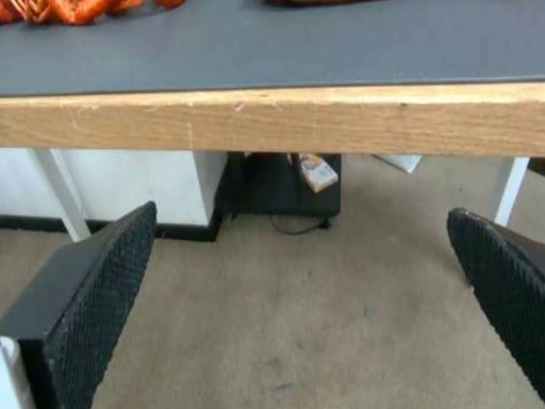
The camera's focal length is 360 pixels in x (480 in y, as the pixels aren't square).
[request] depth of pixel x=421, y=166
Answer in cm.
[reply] Estimated at 127.1cm.
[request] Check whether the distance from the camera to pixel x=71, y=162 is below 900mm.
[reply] no
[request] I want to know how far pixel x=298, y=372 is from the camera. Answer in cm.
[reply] About 87.8cm.
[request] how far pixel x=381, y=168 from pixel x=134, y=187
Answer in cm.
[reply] Straight line: 85.4cm.
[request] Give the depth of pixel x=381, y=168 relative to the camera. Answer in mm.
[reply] Its depth is about 1293mm.
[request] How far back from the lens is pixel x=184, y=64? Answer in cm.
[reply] 19.8cm from the camera.
